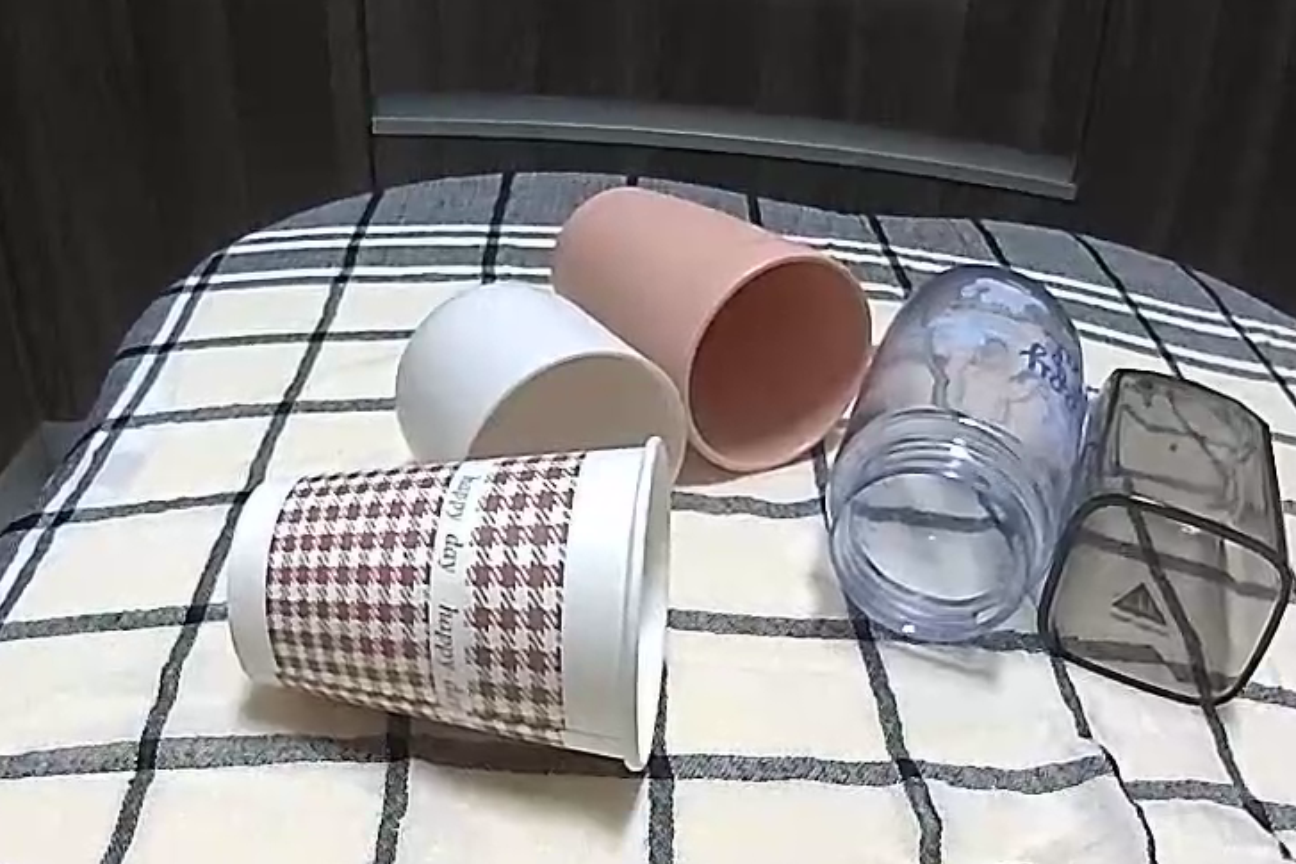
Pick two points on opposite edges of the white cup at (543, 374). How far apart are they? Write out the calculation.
Physical size ≈ 7.4 cm
Edge pixels: (400, 369), (669, 380)
Size in the image = √((669 - 400)² + (380 - 369)²) = 269 px
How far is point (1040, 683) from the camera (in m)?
0.273
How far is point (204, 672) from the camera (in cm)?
27.6
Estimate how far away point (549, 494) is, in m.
0.226
